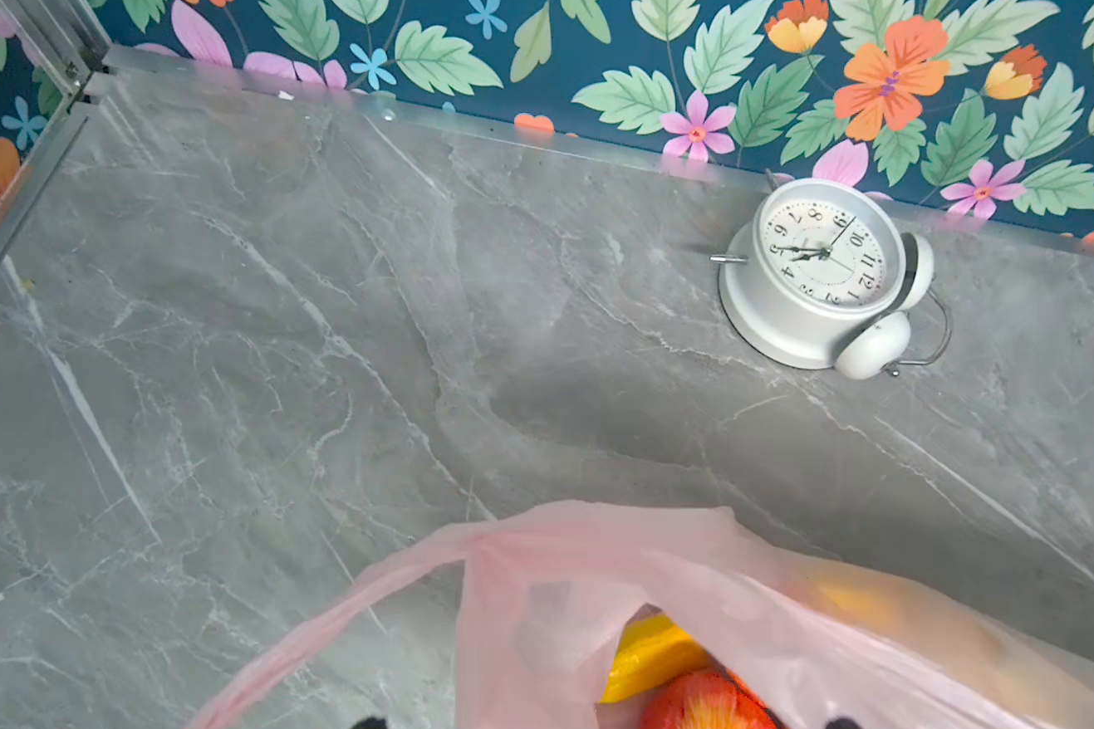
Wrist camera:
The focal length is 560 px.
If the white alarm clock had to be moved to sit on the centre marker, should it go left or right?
left
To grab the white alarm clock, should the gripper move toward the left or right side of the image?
right
